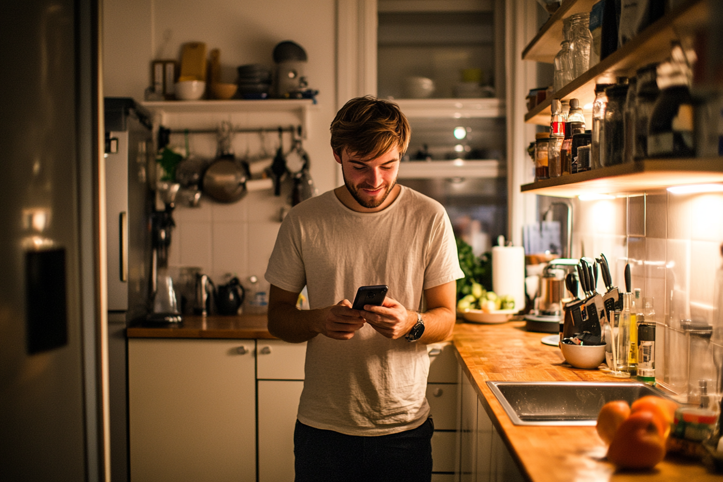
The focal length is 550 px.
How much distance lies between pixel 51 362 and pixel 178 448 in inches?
65.7

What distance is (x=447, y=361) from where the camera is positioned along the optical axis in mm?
2424

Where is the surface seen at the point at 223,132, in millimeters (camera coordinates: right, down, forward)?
(-758, -599, 3045)

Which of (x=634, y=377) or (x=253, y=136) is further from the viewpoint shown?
(x=253, y=136)

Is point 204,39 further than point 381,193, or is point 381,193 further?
point 204,39

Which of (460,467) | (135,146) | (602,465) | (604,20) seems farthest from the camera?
(135,146)

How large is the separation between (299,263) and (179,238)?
1788 mm

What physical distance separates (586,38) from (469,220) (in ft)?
5.12

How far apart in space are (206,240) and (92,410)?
205 cm

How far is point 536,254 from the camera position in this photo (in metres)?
2.84

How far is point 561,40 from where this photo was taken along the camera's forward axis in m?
1.92

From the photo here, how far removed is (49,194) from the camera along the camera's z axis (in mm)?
990

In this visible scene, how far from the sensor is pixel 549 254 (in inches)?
108

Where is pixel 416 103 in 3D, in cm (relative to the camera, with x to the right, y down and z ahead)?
(30, -76, 305)

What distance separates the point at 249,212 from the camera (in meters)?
3.05

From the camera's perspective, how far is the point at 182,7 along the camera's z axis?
306cm

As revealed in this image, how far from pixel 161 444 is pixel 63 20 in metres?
2.02

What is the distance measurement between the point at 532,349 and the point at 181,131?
2.16 m

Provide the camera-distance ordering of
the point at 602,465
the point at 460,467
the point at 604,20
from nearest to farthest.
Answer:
the point at 602,465
the point at 604,20
the point at 460,467

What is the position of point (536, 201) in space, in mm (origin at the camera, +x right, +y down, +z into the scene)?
(935, -209, 2967)

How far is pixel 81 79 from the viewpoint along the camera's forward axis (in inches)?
40.9

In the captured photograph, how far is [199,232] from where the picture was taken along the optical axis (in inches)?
120

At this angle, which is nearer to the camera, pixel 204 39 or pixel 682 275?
pixel 682 275
